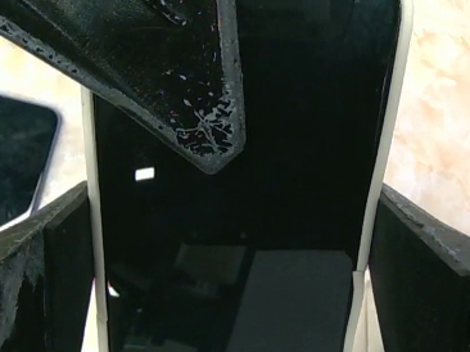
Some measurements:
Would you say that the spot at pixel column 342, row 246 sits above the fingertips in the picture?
no
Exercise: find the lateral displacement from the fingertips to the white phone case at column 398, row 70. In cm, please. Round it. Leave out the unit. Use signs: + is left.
-4
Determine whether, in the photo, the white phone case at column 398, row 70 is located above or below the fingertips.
above
